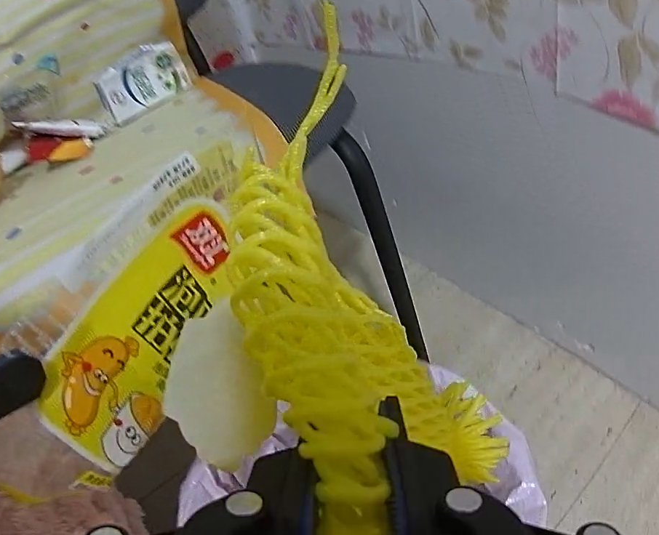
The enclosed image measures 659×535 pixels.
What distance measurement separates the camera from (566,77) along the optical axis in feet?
1.36

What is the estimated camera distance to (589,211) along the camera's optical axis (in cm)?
48.5

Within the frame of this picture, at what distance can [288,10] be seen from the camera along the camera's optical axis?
0.72 metres

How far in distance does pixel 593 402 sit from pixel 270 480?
655mm

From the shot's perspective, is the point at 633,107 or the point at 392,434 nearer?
the point at 392,434

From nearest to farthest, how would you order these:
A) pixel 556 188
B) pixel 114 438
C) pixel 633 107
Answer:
pixel 114 438
pixel 633 107
pixel 556 188

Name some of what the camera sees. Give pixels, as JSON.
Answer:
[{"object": "yellow foam fruit net", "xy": [318, 329]}]

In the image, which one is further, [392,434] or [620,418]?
[620,418]

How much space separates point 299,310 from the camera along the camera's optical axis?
97mm

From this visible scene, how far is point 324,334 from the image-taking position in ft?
0.32

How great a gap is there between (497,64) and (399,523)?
53.9 cm

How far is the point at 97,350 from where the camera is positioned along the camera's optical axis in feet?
0.52

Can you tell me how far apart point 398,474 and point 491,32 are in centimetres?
52.6

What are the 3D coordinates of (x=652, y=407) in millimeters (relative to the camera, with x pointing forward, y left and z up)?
(531, -495, -202)

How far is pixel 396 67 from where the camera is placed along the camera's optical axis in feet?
2.02

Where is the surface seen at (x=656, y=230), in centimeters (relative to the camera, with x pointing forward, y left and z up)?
(41.4, -37.2, 5.2)

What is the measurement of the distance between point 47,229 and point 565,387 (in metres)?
0.69

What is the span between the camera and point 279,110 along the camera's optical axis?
13.21 inches
